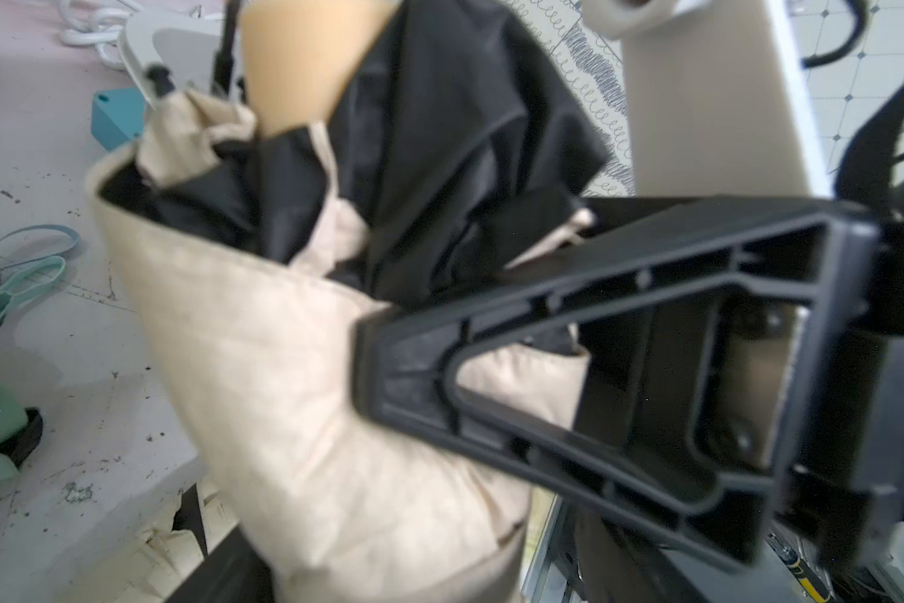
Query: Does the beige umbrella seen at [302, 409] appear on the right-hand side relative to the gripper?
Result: Nope.
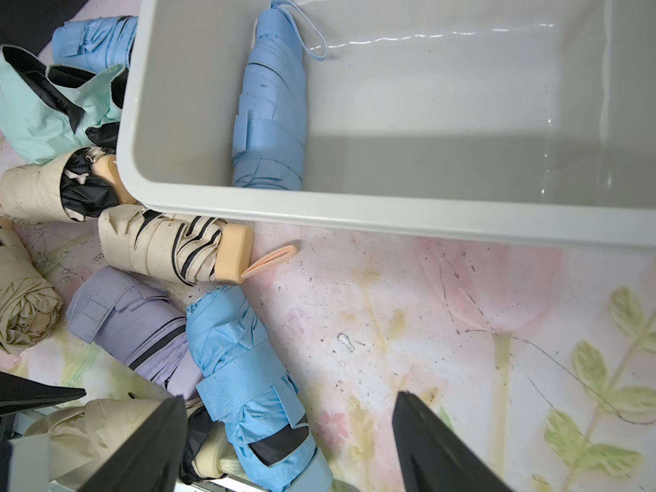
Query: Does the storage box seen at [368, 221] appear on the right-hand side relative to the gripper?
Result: Yep.
